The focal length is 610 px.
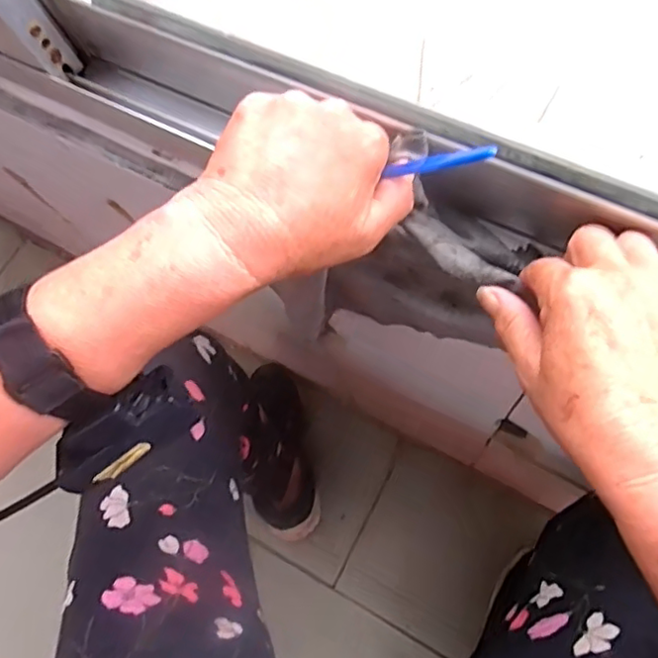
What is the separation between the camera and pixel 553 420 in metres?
0.272

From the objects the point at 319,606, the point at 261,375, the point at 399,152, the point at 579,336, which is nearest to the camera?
the point at 579,336

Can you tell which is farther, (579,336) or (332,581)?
(332,581)

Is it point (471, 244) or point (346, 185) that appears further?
point (471, 244)

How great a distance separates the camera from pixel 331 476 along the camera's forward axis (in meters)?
0.934

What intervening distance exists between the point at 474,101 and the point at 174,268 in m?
1.365

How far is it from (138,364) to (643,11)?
1683mm

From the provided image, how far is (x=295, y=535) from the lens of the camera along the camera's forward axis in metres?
0.912

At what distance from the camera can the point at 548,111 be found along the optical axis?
140.1 centimetres

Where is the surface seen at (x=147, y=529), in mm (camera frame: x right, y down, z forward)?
(-137, 152, 490)

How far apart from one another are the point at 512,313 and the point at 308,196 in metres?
0.124

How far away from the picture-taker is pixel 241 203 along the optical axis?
28.3 cm

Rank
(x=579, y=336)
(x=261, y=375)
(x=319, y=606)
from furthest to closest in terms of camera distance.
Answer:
(x=261, y=375) → (x=319, y=606) → (x=579, y=336)

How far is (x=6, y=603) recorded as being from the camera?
1.013 m

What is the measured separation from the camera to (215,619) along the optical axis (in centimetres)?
50.0

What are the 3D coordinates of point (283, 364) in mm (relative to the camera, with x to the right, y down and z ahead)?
(-72, 55, 994)

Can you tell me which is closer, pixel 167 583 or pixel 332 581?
pixel 167 583

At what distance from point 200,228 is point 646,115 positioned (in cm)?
142.9

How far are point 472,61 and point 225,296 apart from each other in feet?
4.594

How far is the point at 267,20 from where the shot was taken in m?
1.603

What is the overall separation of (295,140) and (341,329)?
58.4 centimetres

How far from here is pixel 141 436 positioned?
313 mm

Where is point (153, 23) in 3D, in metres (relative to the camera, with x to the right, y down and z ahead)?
(-0.111, -0.194, 0.378)
